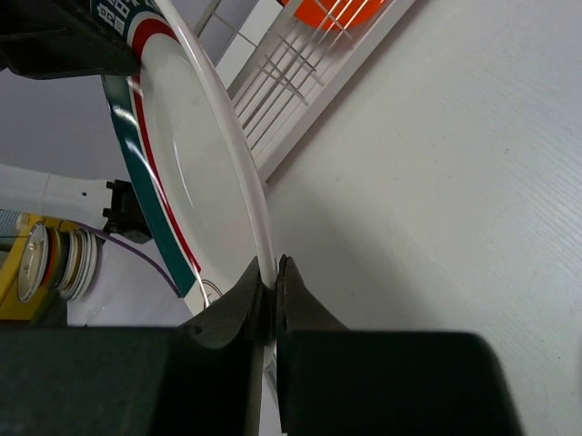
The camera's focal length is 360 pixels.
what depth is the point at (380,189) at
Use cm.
40.0 cm from the camera.
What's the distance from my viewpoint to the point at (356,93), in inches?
Looks like 18.0 in.
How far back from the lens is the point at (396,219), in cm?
I'd estimate 37.8 cm.
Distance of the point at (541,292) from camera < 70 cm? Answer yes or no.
Yes.
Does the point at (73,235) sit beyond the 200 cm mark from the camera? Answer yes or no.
No.
